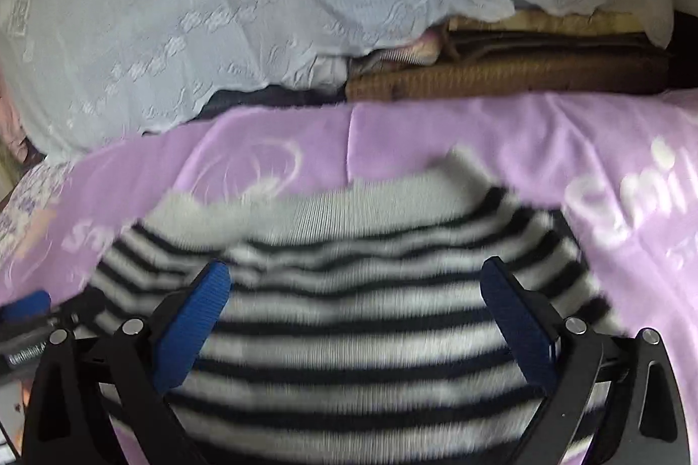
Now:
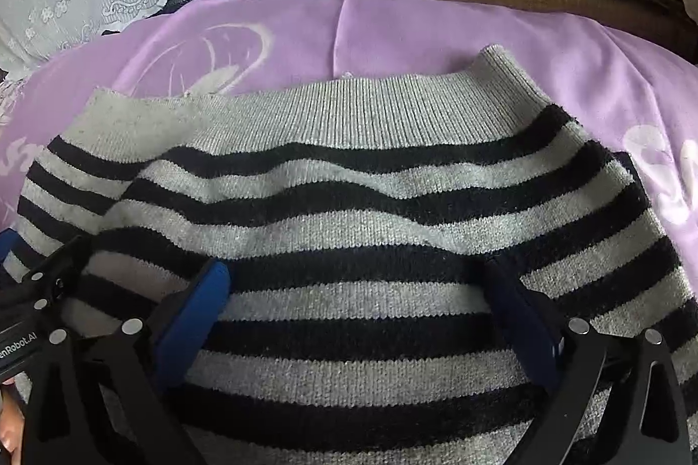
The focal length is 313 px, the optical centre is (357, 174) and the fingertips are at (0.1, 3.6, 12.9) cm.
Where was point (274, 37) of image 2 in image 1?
[303, 153]
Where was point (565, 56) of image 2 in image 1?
[514, 139]
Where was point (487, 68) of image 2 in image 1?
[452, 165]
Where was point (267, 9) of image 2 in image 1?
[294, 125]
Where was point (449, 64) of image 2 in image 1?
[428, 162]
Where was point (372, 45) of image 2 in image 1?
[374, 153]
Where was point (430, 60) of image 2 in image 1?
[415, 160]
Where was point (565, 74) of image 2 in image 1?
[513, 154]
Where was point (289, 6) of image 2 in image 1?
[311, 123]
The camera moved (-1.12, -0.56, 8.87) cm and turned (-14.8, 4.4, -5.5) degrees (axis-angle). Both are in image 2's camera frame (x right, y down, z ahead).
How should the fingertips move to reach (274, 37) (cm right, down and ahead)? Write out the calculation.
Match in image 1: (303, 153)
Lens distortion: too large to triangulate
Estimated depth ≈ 22.4 cm
Right of the camera ≈ -6.6 cm
Down from the camera ≈ -10.9 cm
From the fingertips = (right, down, depth) − fingertips = (-6.6, -10.9, 22.4) − (0.1, 3.6, 12.9) = (-6.7, -14.5, 9.5) cm
Between the fingers? no
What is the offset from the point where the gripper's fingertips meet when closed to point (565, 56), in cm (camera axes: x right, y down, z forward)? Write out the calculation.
Match in image 1: (514, 139)
Lens distortion: too large to triangulate
Estimated depth ≈ 17.1 cm
Right of the camera ≈ 14.5 cm
Down from the camera ≈ -8.3 cm
From the fingertips = (right, down, depth) − fingertips = (14.5, -8.3, 17.1) − (0.1, 3.6, 12.9) = (14.4, -11.9, 4.2) cm
Between the fingers? no
